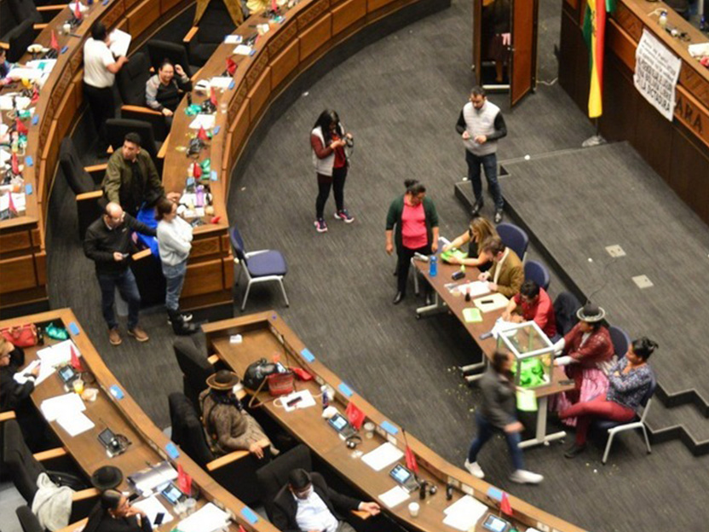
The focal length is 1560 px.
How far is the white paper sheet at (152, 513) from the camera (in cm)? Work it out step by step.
Endpoints: (143, 498), (166, 524)
Actual size ≈ 21.9 cm
Apparent size = √((166 − 143)² + (524 − 498)²) = 35 px
Distance from the camera = focal length × actual size ÷ apparent size = 1560 × 21.9 ÷ 35 = 976.1 cm
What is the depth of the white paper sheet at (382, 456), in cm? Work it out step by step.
Endpoints: (367, 465), (398, 448)
Actual size ≈ 24.2 cm
Apparent size = √((398 − 367)² + (465 − 448)²) = 35 px
Distance from the camera = focal length × actual size ÷ apparent size = 1560 × 24.2 ÷ 35 = 1078.6 cm
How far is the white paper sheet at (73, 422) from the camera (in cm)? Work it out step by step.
Endpoints: (55, 420), (94, 425)
Actual size ≈ 27.0 cm
Apparent size = √((94 − 55)² + (425 − 420)²) = 39 px
Distance from the camera = focal length × actual size ÷ apparent size = 1560 × 27.0 ÷ 39 = 1080.0 cm
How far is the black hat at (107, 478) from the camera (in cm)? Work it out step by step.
Endpoints: (90, 478), (124, 478)
Actual size ≈ 21.3 cm
Apparent size = 124 − 90 = 34 px
Distance from the camera = focal length × actual size ÷ apparent size = 1560 × 21.3 ÷ 34 = 977.3 cm
